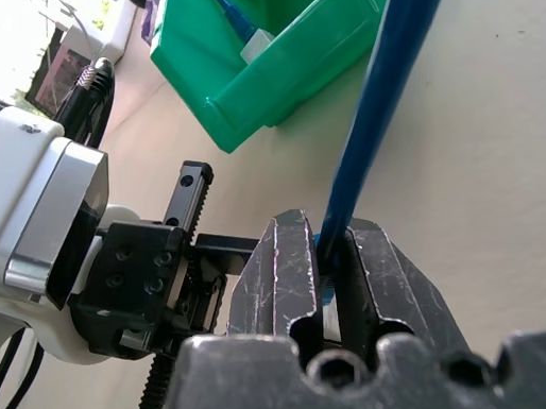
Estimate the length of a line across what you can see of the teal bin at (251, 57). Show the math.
Actual size ≈ 11.2 cm
Opposite edges: (151, 57), (360, 57)
Size in the image = 360 - 151 = 209 px
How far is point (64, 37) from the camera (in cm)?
63.0
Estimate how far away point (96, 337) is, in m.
0.14
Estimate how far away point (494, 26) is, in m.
0.16
